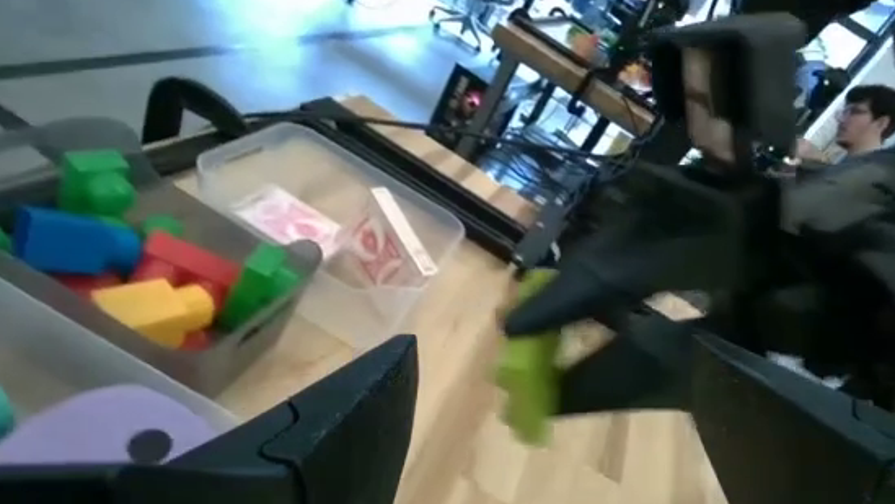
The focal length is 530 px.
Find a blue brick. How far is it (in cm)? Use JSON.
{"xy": [64, 243], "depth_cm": 30.5}
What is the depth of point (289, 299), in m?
0.358
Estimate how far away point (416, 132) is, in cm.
80.7
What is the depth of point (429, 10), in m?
4.636
